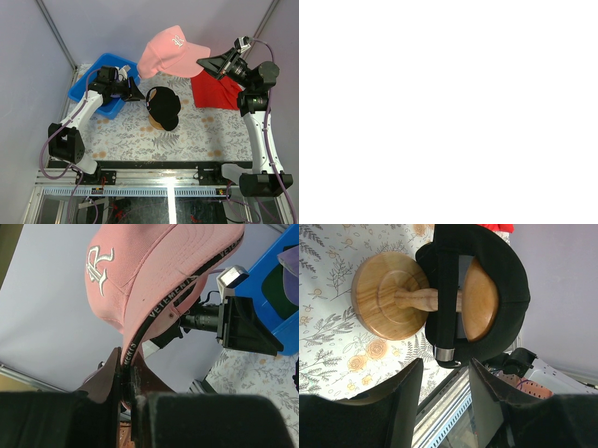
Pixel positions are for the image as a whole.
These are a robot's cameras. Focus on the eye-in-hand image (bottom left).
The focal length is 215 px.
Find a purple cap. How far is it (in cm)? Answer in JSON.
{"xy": [293, 259], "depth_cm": 56.2}
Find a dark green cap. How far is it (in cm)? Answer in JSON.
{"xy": [280, 297], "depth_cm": 68.1}
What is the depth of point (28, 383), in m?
0.948
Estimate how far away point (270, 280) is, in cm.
69.0
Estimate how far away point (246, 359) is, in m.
0.746
